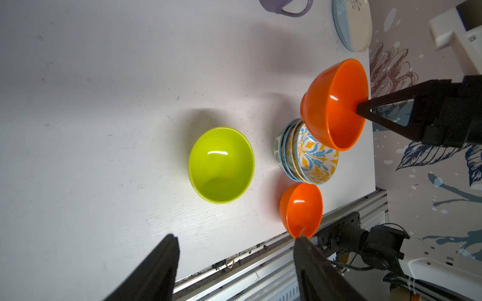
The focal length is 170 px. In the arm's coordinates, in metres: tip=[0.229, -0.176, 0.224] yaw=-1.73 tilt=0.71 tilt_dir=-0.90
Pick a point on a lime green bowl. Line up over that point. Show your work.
Lime green bowl: pixel (221, 157)
Where the gripper would land: (173, 184)
Gap right in the image ≈ 0.080 m
Gap up in the image ≈ 0.040 m
Image right, in the arm's axes = (cos(yaw), sin(yaw)) = (cos(-1.73), sin(-1.73)) = (-0.159, -0.987)
Image up, in the arm's axes = (-sin(yaw), cos(yaw)) = (0.987, -0.159)
Move = gap right × image right + gap up × image up = 0.080 × (-0.159, -0.987) + 0.040 × (0.987, -0.159) = (0.027, -0.085) m
New position = tip + move = (0.229, -0.176) + (0.027, -0.085) = (0.256, -0.261) m
Distance to move = √(0.027² + (-0.085)²) = 0.089 m
Lined up before moving (within 0.02 m)? 0.089 ≥ 0.02, so no
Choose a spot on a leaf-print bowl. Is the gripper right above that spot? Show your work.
Leaf-print bowl: pixel (317, 158)
Where the gripper would land: (173, 184)
Gap right in the image ≈ 0.277 m
Gap up in the image ≈ 0.036 m
Image right, in the arm's axes = (cos(yaw), sin(yaw)) = (cos(-1.73), sin(-1.73)) = (-0.159, -0.987)
Image up, in the arm's axes = (-sin(yaw), cos(yaw)) = (0.987, -0.159)
Move = gap right × image right + gap up × image up = 0.277 × (-0.159, -0.987) + 0.036 × (0.987, -0.159) = (-0.009, -0.279) m
New position = tip + move = (0.229, -0.176) + (-0.009, -0.279) = (0.220, -0.455) m
Distance to move = √((-0.009)² + (-0.279)²) = 0.279 m
Lined up (within 0.02 m)? 0.279 ≥ 0.02, so no
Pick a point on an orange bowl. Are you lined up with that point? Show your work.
Orange bowl: pixel (339, 88)
Where the gripper would land: (173, 184)
Gap right in the image ≈ 0.208 m
Gap up in the image ≈ 0.138 m
Image right, in the arm's axes = (cos(yaw), sin(yaw)) = (cos(-1.73), sin(-1.73)) = (-0.159, -0.987)
Image up, in the arm's axes = (-sin(yaw), cos(yaw)) = (0.987, -0.159)
Move = gap right × image right + gap up × image up = 0.208 × (-0.159, -0.987) + 0.138 × (0.987, -0.159) = (0.103, -0.227) m
New position = tip + move = (0.229, -0.176) + (0.103, -0.227) = (0.332, -0.403) m
Distance to move = √(0.103² + (-0.227)²) = 0.249 m
Lined up (within 0.02 m)? 0.249 ≥ 0.02, so no
